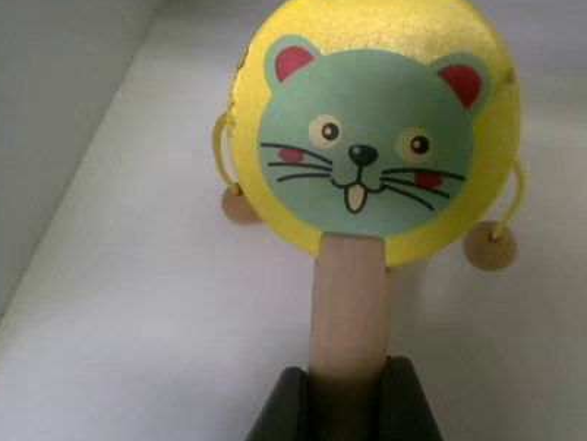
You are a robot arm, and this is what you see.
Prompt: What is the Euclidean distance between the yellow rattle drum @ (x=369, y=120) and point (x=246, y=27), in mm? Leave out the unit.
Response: 117

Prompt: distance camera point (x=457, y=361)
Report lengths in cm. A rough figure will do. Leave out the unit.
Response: 12

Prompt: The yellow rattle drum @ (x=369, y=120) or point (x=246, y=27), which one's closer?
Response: yellow rattle drum @ (x=369, y=120)

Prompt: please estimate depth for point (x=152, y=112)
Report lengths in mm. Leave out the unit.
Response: 165

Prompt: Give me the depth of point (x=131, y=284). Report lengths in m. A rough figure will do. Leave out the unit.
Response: 0.14

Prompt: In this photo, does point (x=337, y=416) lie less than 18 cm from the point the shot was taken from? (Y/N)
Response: Y

